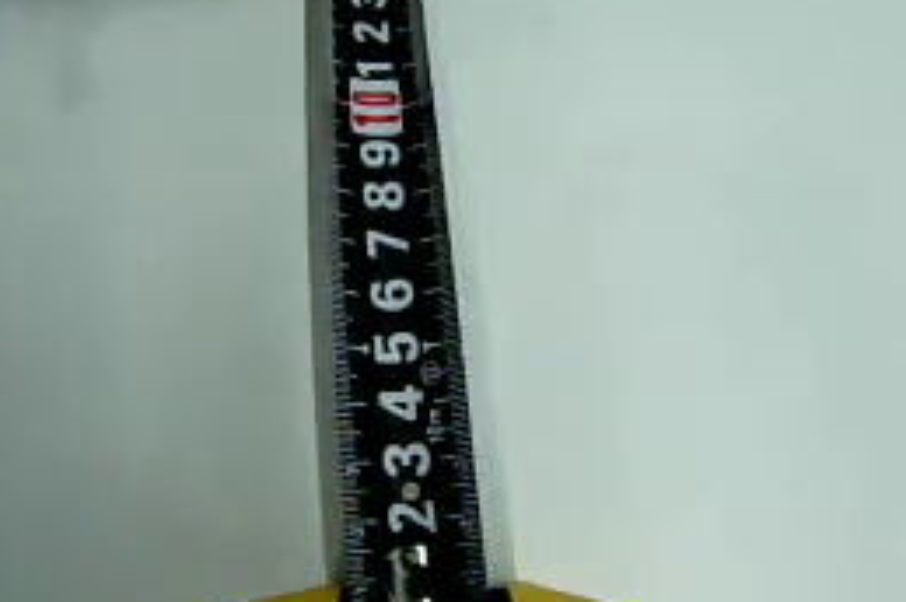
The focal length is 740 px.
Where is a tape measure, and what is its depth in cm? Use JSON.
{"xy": [411, 547], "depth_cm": 10.7}
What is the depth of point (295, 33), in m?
0.169
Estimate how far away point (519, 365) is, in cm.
13.9
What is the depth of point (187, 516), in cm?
12.8
